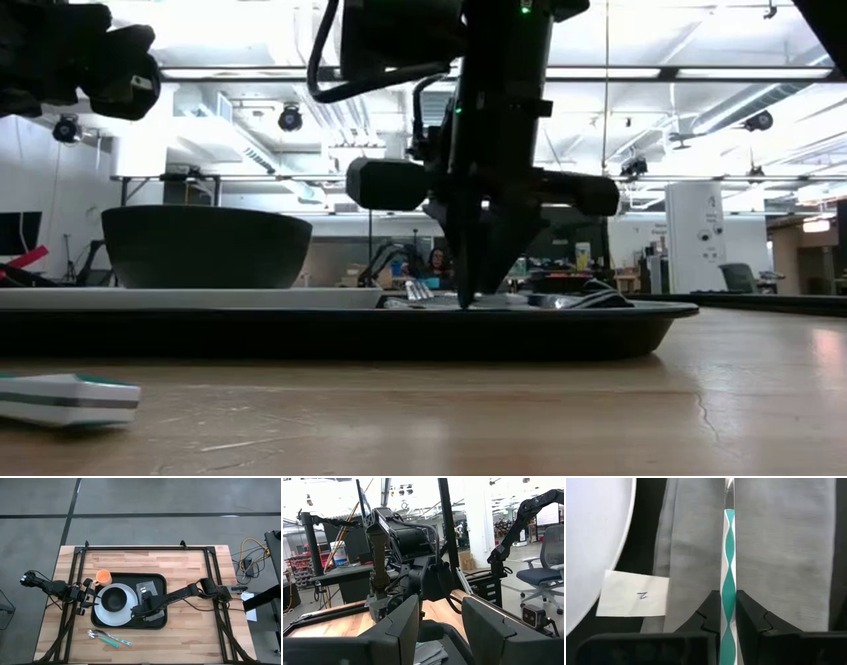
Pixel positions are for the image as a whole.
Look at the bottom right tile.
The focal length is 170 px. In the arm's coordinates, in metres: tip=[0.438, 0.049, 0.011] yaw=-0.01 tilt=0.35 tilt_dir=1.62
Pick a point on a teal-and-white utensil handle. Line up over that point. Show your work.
Teal-and-white utensil handle: pixel (728, 556)
Going straight down, the gripper lands at: (730, 596)
Offset right in the picture ≈ -0.001 m
Offset up in the picture ≈ 0.028 m
Picture right, in the arm's axes = (cos(yaw), sin(yaw)) = (cos(-0.01), sin(-0.01)) = (1.000, -0.010)
Picture up, in the arm's axes = (-sin(yaw), cos(yaw)) = (0.010, 1.000)
Move = offset right × picture right + offset up × picture up = -0.001 × (1.000, -0.010) + 0.028 × (0.010, 1.000) = (-0.001, 0.028) m
Target = tip + move = (0.438, 0.049) + (-0.001, 0.028) = (0.437, 0.077) m
Length of the move = √((-0.001)² + 0.028²) = 0.028 m
Already lined up (within 0.02 m)? 0.028 ≥ 0.02, so no
